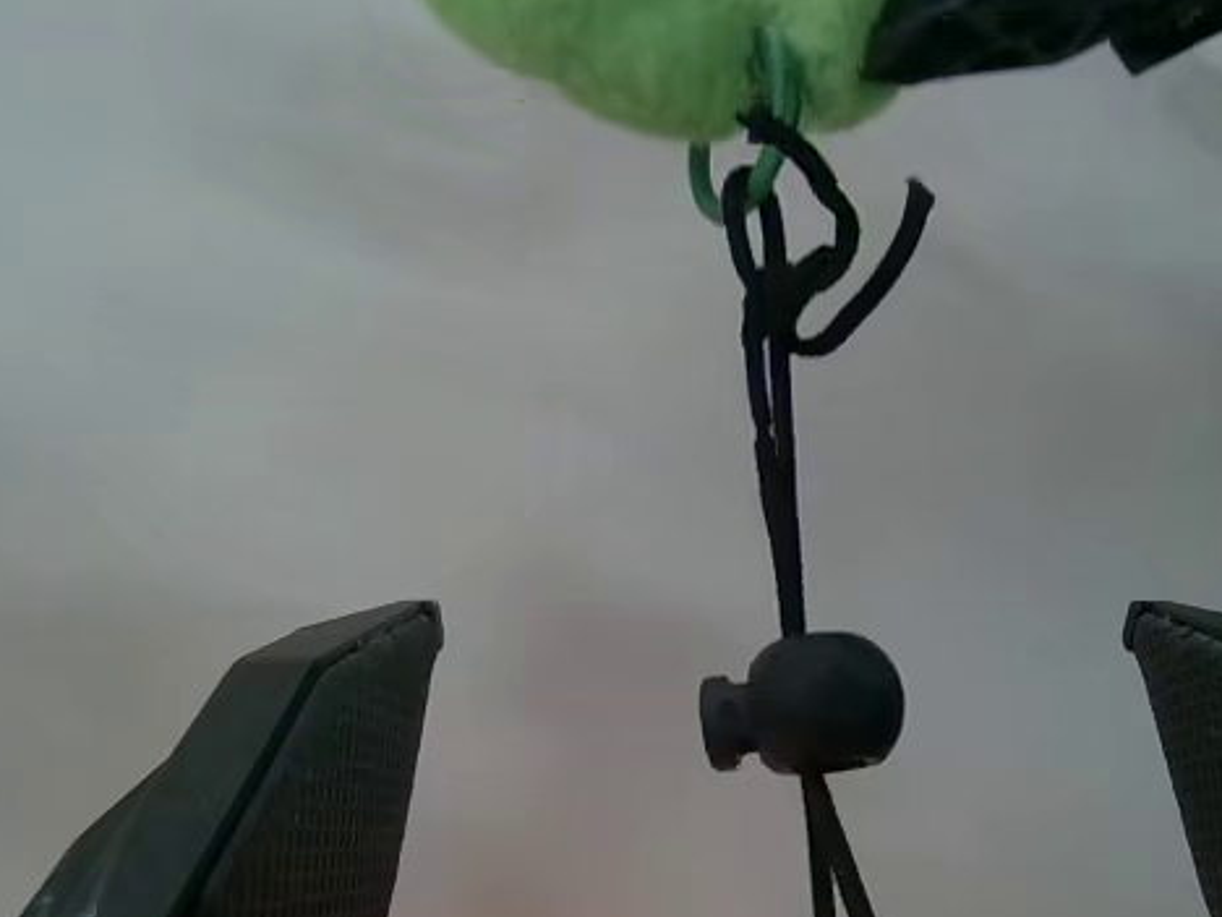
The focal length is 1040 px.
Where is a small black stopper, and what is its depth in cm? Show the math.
Position in the image: (823, 701)
Endpoints: (701, 702), (904, 702)
Size in pixels = 904 - 701 = 203 px
True size ≈ 2.0 cm
Distance = focal length × true size / size in pixels = 1040 × 2.0 / 203 = 10.2 cm
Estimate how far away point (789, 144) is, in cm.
13.2
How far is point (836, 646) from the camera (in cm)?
9.9
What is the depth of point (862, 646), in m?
0.099
